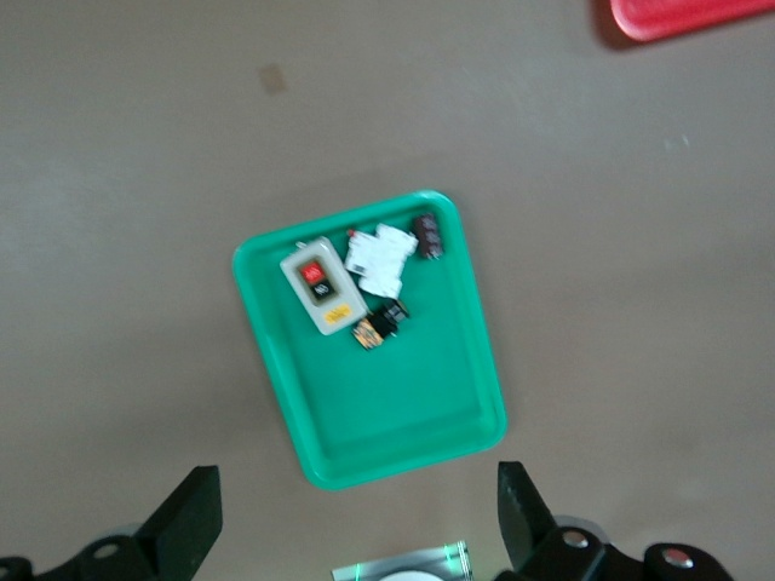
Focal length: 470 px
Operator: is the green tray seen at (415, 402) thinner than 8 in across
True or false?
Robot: False.
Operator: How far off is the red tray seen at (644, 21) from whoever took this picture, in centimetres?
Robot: Approximately 51.5 cm.
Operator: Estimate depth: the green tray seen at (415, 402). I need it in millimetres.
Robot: Approximately 603 mm.
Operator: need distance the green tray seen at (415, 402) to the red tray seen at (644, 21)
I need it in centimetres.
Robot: Approximately 51.4 cm.
